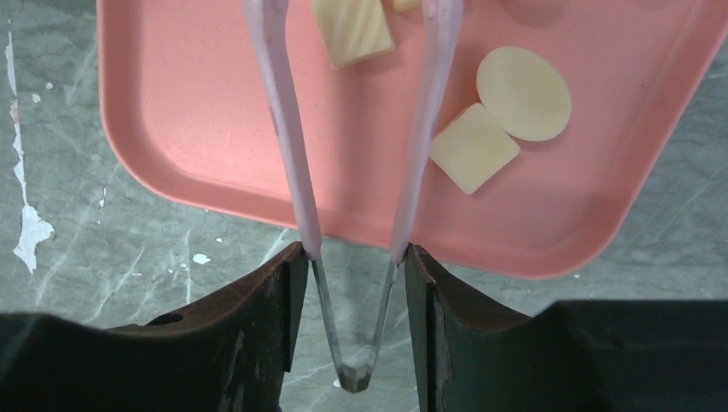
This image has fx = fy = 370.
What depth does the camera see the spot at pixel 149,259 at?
Approximately 18.6 cm.
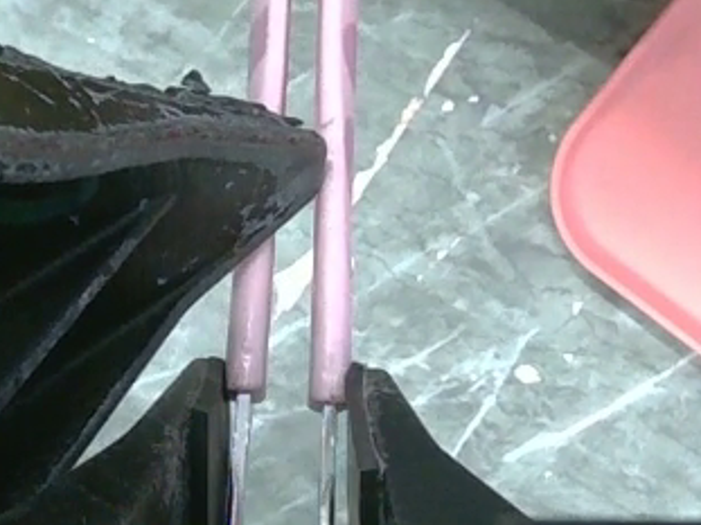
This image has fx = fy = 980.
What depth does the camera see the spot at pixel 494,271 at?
Approximately 33.6 cm.
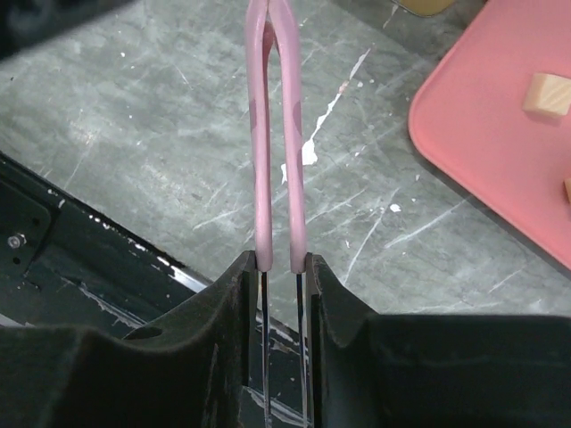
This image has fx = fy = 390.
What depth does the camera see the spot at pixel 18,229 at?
Approximately 31.7 cm.
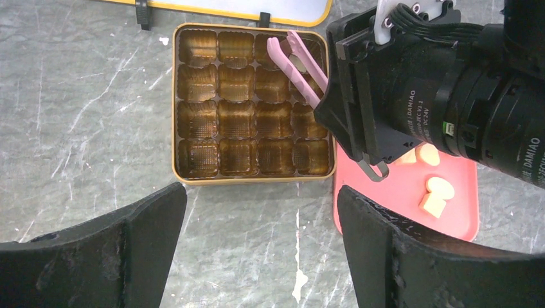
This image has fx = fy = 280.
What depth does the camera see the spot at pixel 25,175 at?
Approximately 30.9 cm.
